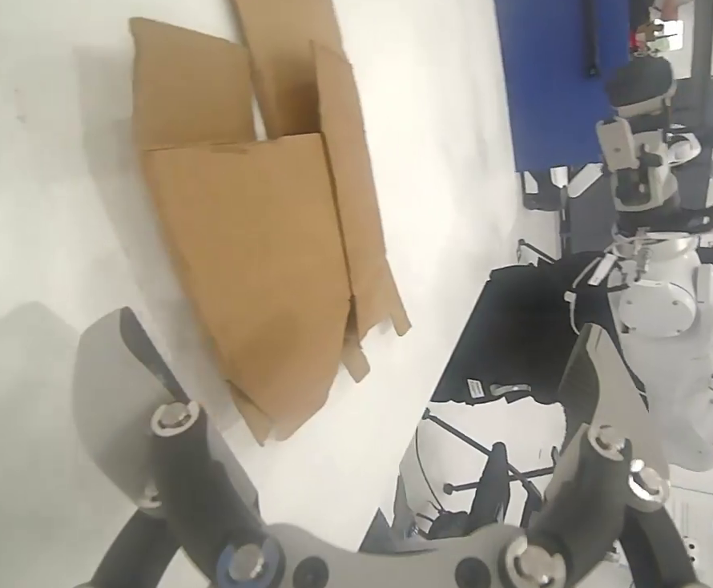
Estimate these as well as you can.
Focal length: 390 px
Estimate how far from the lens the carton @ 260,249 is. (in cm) 15.9 centimetres
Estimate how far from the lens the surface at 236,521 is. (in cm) 7.0 centimetres
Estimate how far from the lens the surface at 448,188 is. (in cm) 36.8 centimetres
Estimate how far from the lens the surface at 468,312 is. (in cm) 42.1 centimetres
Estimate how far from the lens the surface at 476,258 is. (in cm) 43.7 centimetres
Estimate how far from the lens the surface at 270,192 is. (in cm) 16.2 centimetres
